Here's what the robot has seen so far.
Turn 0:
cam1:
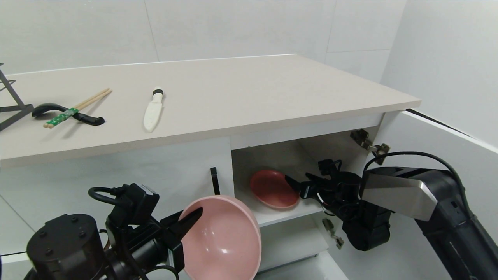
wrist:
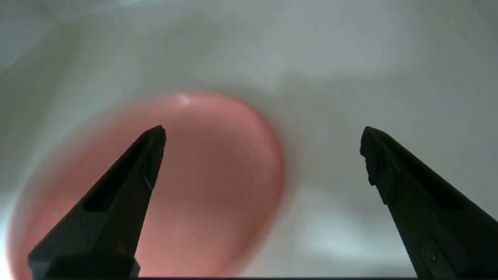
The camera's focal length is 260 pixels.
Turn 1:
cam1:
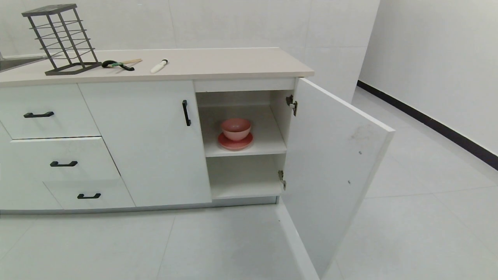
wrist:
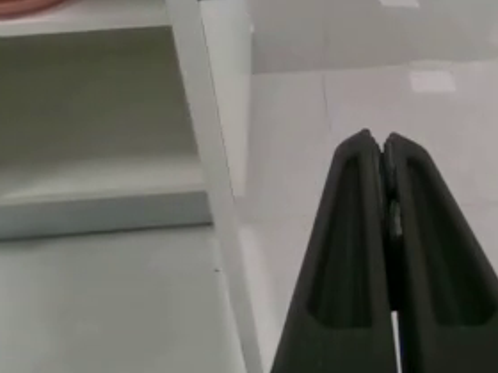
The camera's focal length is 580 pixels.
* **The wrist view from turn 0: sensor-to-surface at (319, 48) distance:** 7 inches
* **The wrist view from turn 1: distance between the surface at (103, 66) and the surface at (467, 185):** 29 inches
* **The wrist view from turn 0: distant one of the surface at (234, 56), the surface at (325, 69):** the surface at (234, 56)
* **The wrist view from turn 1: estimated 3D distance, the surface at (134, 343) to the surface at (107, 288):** 5 inches
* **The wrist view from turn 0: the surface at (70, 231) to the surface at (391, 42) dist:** 8 inches
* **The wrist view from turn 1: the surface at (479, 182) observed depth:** 40 inches
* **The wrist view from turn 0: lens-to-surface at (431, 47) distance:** 6 inches
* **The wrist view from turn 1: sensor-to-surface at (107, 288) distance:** 38 inches
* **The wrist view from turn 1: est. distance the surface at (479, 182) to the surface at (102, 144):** 27 inches
